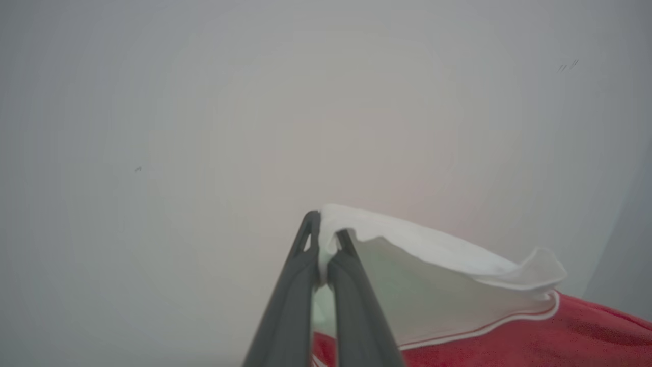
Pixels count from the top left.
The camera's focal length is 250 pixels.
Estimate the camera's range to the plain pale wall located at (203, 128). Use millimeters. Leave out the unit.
334
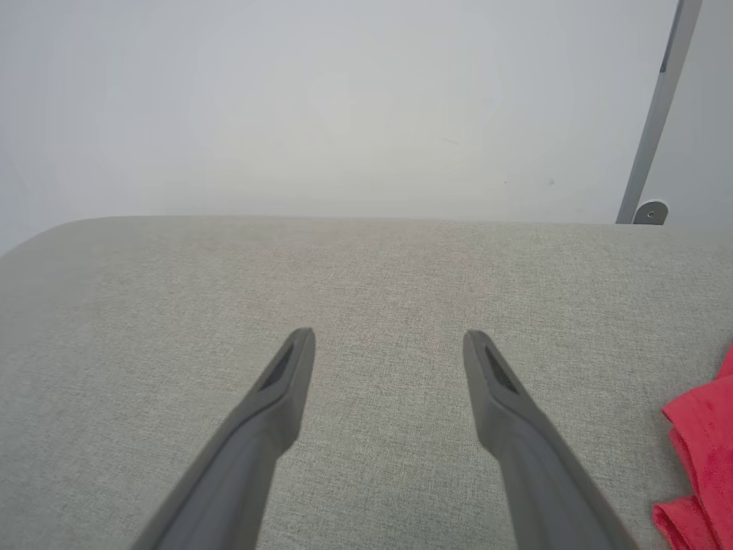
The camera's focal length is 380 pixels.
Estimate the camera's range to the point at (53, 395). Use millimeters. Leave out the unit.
293
